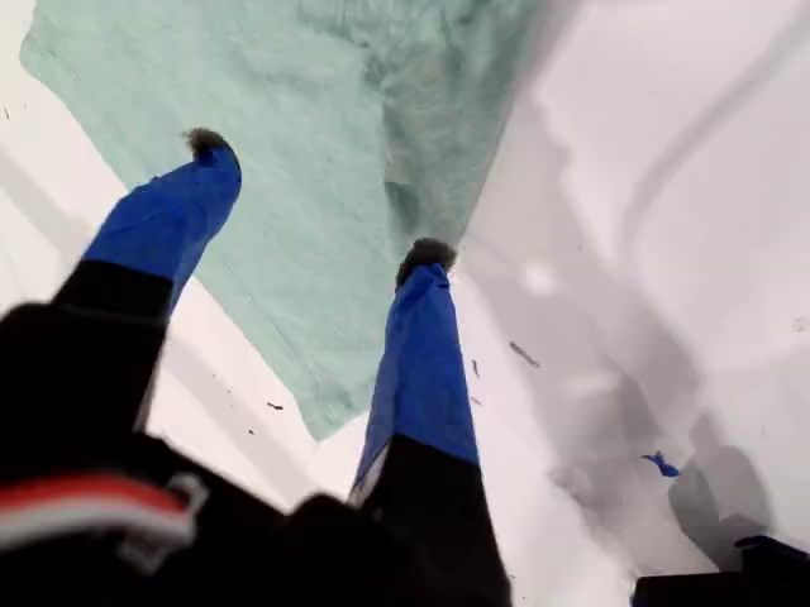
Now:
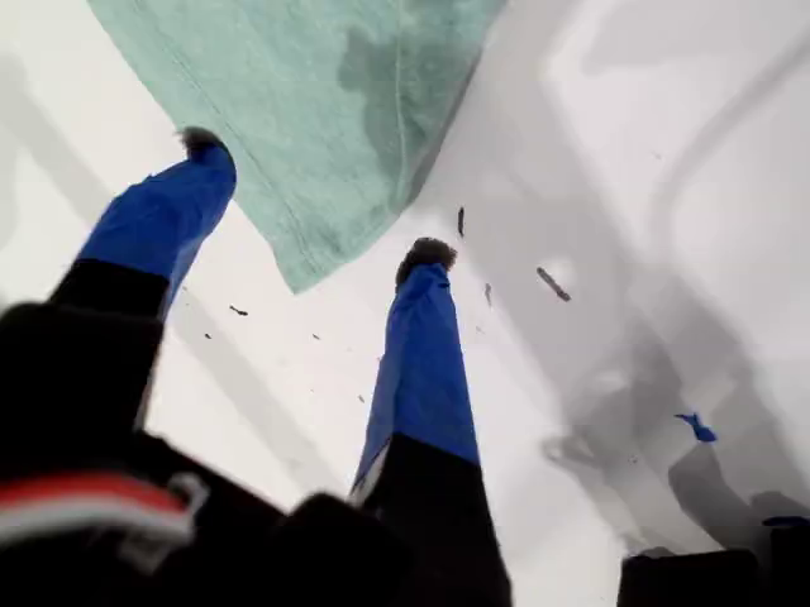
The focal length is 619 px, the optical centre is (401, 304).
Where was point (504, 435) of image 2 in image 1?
[508, 491]
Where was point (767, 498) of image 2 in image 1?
[733, 521]
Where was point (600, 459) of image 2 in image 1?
[591, 503]
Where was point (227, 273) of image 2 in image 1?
[263, 374]
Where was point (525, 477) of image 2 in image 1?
[532, 528]
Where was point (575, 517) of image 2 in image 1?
[581, 562]
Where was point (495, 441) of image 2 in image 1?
[501, 498]
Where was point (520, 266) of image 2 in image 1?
[497, 342]
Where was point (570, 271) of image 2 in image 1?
[536, 342]
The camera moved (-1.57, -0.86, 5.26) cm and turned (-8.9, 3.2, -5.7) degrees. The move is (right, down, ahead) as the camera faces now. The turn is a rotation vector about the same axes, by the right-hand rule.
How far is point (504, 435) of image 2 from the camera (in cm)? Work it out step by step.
Same point in image 1: (508, 491)
Lens distortion: small
With the camera's turn undone = (508, 491) rotated by (8.9, -3.2, 5.7) degrees = (456, 397)
Parallax in x = 456 - 504 = -48 px
Pixels from centre = 456 - 401 = 55 px
Depth = (focal length * move right - pixels from centre * move ahead) / parallax = (619 * (-1.57) - 55 * 5.26) / (-48) = (-971.83 - 289.3) / (-48) = -1261.13 / (-48) = 26.3 cm
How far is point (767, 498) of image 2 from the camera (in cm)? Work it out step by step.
Same point in image 1: (733, 521)
Lens distortion: small
With the camera's turn undone = (733, 521) rotated by (8.9, -3.2, 5.7) degrees = (660, 441)
Parallax in x = 660 - 767 = -107 px
Pixels from centre = 660 - 401 = 259 px
Depth = (focal length * move right - pixels from centre * move ahead) / parallax = (619 * (-1.57) - 259 * 5.26) / (-107) = (-971.83 - 1362.34) / (-107) = -2334.17 / (-107) = 21.8 cm
